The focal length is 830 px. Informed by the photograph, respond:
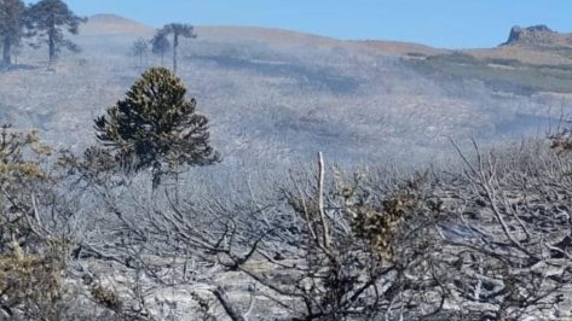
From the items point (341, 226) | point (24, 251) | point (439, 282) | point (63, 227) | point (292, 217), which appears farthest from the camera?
point (292, 217)

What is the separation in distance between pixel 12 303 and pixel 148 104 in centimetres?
1571

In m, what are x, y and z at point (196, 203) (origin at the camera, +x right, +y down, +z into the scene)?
(-2.53, 1.21, 23.64)

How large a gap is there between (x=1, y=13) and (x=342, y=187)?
2821 inches

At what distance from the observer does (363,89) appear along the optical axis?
7436 cm

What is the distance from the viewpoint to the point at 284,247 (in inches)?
805

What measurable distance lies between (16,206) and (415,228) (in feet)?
32.7

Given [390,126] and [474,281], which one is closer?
[474,281]

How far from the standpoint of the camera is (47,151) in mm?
16211

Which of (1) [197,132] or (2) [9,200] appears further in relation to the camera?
(1) [197,132]

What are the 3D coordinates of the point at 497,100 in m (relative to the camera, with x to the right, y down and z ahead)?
(18.06, -5.11, 69.78)

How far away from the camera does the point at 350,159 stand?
4701 cm

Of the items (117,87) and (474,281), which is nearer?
(474,281)

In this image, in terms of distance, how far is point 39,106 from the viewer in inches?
2289

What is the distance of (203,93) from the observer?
68.2 meters

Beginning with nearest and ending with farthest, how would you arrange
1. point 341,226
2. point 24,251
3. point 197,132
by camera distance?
1. point 341,226
2. point 24,251
3. point 197,132

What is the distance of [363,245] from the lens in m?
4.78

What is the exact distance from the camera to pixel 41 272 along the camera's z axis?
8306 mm

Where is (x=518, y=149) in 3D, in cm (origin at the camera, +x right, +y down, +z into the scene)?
(857, -43, 3022)

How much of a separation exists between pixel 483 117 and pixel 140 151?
1640 inches

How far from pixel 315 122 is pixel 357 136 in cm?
449

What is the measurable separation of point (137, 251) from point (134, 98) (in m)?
9.89

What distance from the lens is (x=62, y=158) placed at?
62.1 feet
